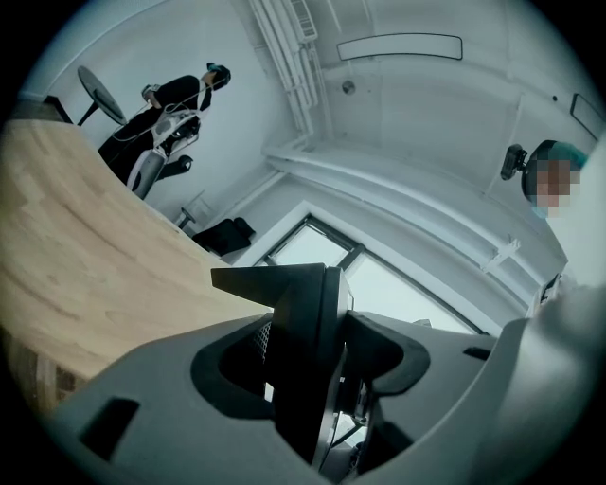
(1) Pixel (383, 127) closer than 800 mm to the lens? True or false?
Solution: False
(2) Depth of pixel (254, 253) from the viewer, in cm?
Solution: 179.2 cm
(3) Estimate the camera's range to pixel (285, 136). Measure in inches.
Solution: 89.1 in
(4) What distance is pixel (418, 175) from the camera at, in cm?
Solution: 141.4 cm
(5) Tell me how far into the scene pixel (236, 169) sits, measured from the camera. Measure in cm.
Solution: 202.0 cm
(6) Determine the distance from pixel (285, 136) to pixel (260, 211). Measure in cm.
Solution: 151.4 cm
